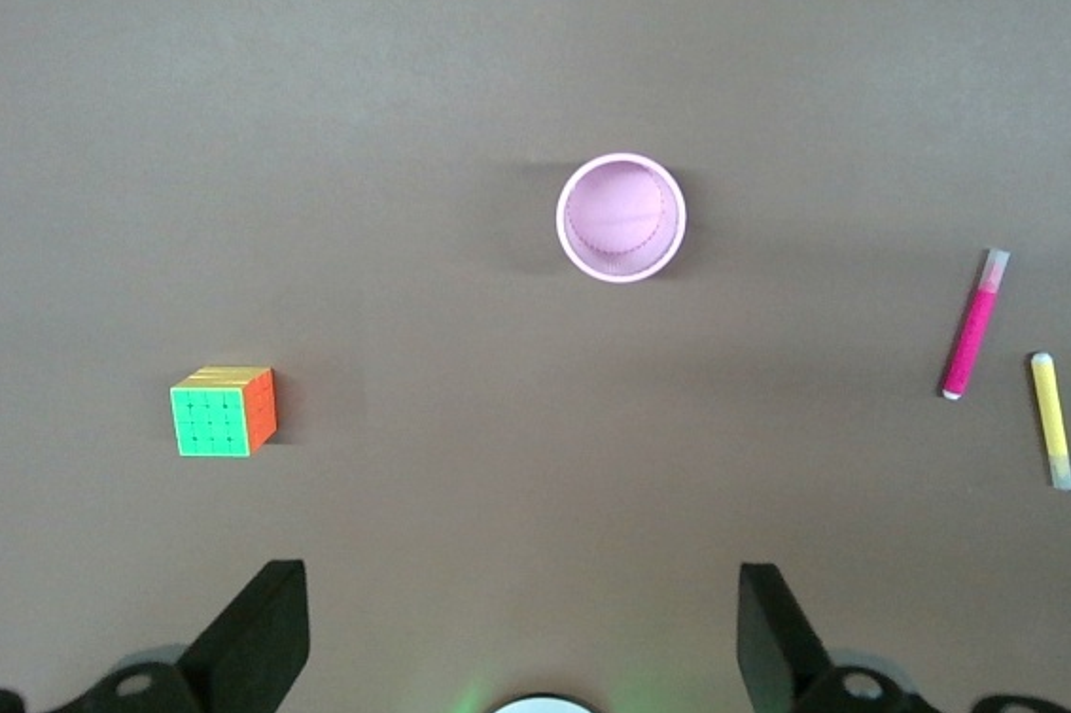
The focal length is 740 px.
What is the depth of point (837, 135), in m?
0.592
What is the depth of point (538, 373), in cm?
64.6
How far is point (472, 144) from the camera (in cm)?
59.8
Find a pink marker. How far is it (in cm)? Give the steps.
Position in the image: (994, 265)
Edges: (951, 397), (1000, 250)
Apparent size = √((1000 − 951)² + (397 − 250)²) = 155 px
Actual size ≈ 13.1 cm
Depth = focal length × actual size ÷ apparent size = 740 × 13.1 ÷ 155 = 62.5 cm
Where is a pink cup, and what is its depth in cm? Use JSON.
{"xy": [621, 214], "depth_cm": 60.1}
